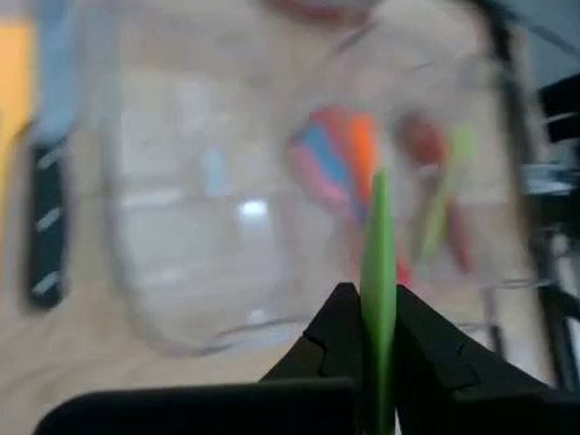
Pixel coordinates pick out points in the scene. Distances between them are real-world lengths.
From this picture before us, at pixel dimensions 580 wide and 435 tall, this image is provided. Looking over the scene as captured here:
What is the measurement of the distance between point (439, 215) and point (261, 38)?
0.29m

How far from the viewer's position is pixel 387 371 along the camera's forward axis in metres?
0.08

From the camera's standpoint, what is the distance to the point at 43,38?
0.901ft

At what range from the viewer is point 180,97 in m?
0.33

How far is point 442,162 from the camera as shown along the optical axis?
51.4cm

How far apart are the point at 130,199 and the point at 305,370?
0.26m

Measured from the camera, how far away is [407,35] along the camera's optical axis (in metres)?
0.55

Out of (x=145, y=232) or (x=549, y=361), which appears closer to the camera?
(x=145, y=232)

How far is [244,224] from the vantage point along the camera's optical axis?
0.34 meters

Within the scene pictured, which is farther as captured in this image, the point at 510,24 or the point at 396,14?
the point at 510,24

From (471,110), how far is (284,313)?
45.8cm

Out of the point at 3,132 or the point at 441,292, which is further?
the point at 441,292

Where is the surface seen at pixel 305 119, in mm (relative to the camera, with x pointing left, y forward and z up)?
(-15, 402, 93)

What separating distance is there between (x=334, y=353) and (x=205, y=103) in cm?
30.1

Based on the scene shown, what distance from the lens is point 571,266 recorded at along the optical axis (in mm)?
703

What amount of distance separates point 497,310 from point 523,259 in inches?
5.21

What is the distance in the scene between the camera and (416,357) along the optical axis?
6.9 cm

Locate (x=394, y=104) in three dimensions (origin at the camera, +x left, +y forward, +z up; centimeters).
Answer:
(-12.5, 49.9, 13.5)

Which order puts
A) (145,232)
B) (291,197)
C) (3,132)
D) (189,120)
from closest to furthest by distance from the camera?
(3,132) → (145,232) → (189,120) → (291,197)

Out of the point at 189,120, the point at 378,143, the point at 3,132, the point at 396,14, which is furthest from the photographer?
the point at 396,14

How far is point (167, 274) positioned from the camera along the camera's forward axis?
0.30 m

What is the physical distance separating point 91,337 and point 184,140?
0.15m

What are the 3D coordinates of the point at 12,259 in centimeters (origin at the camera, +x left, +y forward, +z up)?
(15.1, 24.5, -2.3)
